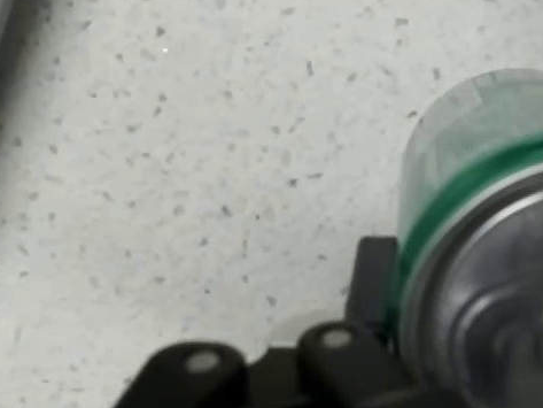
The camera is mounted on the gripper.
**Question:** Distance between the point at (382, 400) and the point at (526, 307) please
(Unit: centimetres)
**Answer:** The distance separating the point at (382, 400) and the point at (526, 307) is roughly 3.9 cm.

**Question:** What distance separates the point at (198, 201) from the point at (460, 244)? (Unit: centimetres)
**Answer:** As the crow flies, the point at (198, 201) to the point at (460, 244) is 11.3 cm.

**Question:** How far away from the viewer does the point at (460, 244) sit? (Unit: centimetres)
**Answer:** The point at (460, 244) sits 12.8 cm from the camera.

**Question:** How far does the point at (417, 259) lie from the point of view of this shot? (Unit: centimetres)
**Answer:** The point at (417, 259) appears at a camera distance of 13.1 cm.

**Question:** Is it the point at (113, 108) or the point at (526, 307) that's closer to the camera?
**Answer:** Measured from the camera, the closer of the point at (113, 108) and the point at (526, 307) is the point at (526, 307).

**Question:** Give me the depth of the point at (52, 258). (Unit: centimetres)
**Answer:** Measured from the camera, the point at (52, 258) is 24.2 cm away.

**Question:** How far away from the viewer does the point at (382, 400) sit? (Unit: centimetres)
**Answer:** The point at (382, 400) has a depth from the camera of 10.2 cm.

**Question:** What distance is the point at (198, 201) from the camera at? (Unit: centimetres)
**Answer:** The depth of the point at (198, 201) is 23.0 cm.

